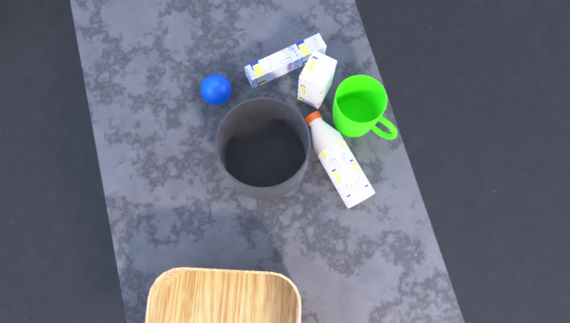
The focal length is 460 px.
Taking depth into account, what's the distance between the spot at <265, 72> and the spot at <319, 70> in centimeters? 11.8
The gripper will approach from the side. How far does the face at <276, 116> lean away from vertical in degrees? 1
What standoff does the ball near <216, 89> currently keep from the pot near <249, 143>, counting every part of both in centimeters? 5.0
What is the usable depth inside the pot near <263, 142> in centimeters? 10.3
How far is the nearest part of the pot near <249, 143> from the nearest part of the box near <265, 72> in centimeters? 6.3
